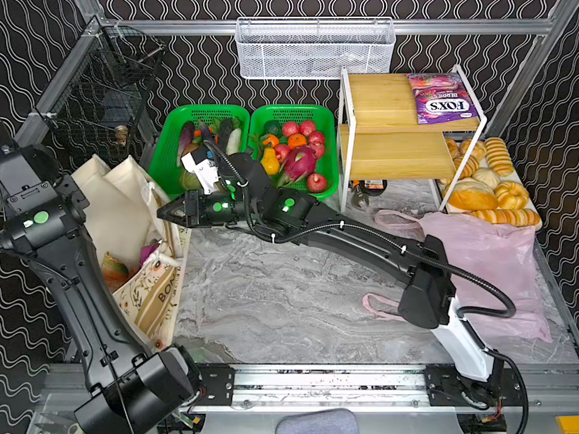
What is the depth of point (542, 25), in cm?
94.4
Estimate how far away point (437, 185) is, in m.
1.085
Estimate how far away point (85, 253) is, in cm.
43.4
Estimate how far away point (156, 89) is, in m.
1.135
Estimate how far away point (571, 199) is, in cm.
88.0
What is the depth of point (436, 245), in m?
0.535
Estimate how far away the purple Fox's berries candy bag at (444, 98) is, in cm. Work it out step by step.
Opposite edges: (415, 98), (472, 98)
Physical size ≈ 12.5 cm
Size in the image = 472 - 415 = 57 px
Focal length ≈ 360 px
Depth = focal length × physical size / size in the image = 360 × 12.5 / 57 = 78.9 cm
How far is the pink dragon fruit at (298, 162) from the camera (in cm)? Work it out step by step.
Opposite edges: (285, 176), (312, 149)
Physical size ≈ 11.4 cm
Size in the image = √((312 - 285)² + (176 - 149)²) = 38 px
Depth = focal length × physical size / size in the image = 360 × 11.4 / 38 = 108.0 cm
